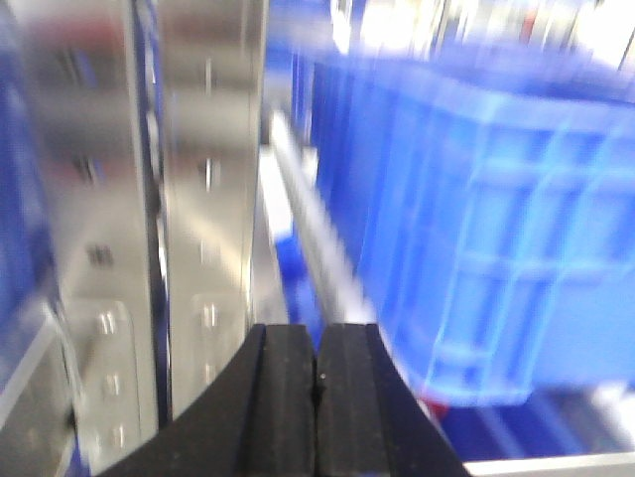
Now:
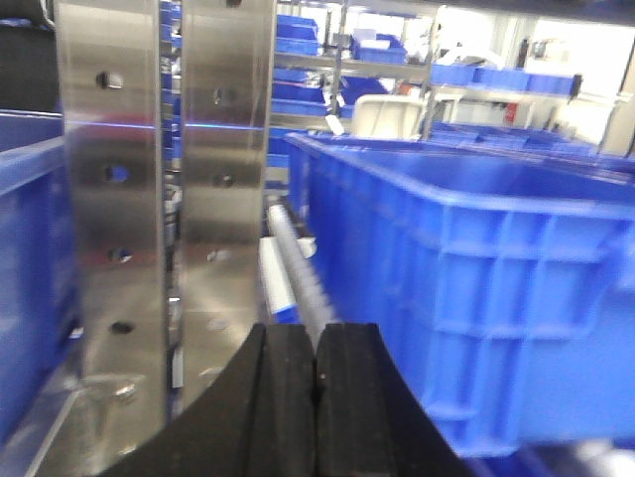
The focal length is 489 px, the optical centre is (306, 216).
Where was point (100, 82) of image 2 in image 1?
out of view
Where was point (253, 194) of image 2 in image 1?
[248, 99]
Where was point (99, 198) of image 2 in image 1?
[61, 101]
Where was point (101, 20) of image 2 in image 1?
out of view
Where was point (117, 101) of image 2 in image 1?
out of view
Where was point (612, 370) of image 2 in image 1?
out of view
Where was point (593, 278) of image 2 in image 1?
out of view
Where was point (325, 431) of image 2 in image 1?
on the gripper
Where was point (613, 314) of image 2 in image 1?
out of view
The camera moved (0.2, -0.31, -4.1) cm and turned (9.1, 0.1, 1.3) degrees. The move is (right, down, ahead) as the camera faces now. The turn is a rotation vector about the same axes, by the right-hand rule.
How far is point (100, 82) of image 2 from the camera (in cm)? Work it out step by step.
Same point in image 1: out of view, so can't triangulate
Estimated depth ≈ 24.0 cm
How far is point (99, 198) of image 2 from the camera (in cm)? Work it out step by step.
Same point in image 1: (61, 101)
Lens distortion: small
Corrected for the turn = (61, 101) rotated by (-9.1, -0.1, -1.3) degrees = (64, 186)
Parallax in x = 64 − 99 = -35 px
Pixels from centre = 64 − 306 = -242 px
Depth = (focal length × move right − pixels from centre × move ahead) / parallax = (489 × 0.2 − (-242) × (-4.1)) / (-35) = (97.8 − 992.2) / (-35) = -894.4 / (-35) = 25.6 cm
